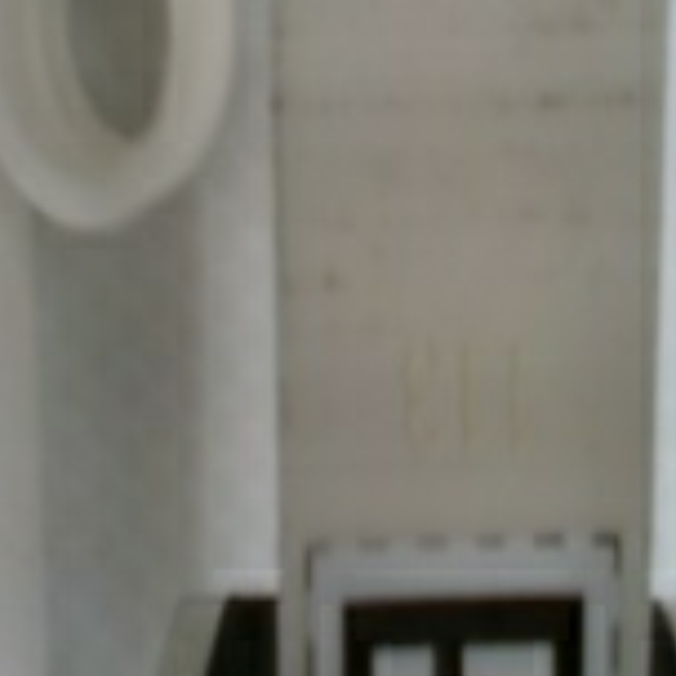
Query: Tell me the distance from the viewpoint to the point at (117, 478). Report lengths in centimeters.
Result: Approx. 14.5cm
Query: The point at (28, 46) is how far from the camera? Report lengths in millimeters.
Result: Approx. 135mm
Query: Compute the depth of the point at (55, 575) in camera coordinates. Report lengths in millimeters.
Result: Approx. 148mm
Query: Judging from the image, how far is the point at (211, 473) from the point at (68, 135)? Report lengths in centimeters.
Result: Approx. 4.5cm
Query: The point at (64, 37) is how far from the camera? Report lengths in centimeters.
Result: Approx. 13.9cm
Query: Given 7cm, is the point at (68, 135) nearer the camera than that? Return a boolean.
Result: False
